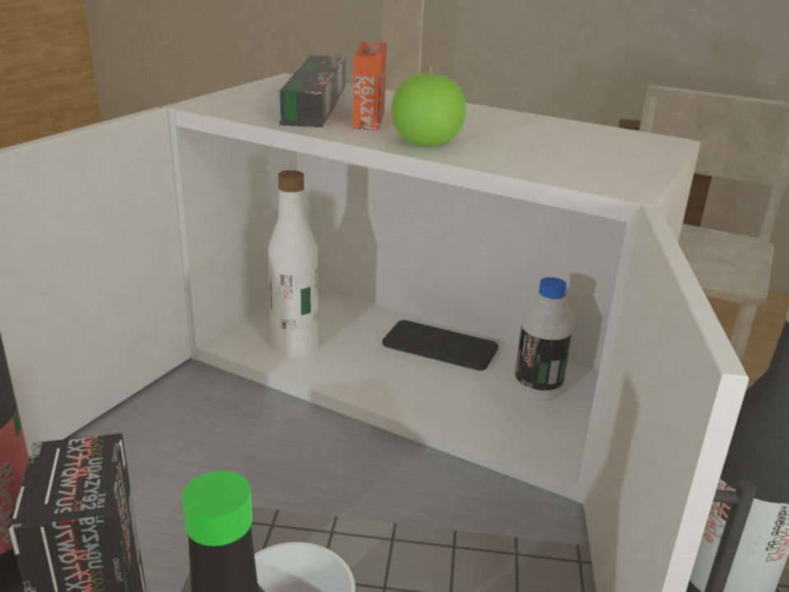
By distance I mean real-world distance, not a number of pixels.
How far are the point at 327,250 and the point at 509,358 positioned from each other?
30.8 cm

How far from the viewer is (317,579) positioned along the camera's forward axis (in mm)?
609

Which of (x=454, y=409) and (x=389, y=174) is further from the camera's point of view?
(x=389, y=174)

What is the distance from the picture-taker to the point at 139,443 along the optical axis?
84.6 centimetres

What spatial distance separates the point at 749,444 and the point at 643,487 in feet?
0.299

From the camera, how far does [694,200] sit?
2.516 meters

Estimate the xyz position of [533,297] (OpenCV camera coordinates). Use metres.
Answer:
(0.177, 0.002, 0.983)

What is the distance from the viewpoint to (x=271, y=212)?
1.059m

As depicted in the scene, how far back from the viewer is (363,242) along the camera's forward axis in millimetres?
1080

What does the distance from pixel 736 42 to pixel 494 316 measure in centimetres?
219.5

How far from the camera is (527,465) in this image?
81.0cm

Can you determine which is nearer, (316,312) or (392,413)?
(392,413)

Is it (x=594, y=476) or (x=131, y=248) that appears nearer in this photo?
(x=594, y=476)

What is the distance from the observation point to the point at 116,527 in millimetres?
535

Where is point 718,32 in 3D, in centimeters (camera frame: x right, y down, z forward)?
(113.8, -92.5, 272.4)

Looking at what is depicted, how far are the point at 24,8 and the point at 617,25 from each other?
2.690 meters

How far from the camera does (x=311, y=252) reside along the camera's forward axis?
36.52 inches
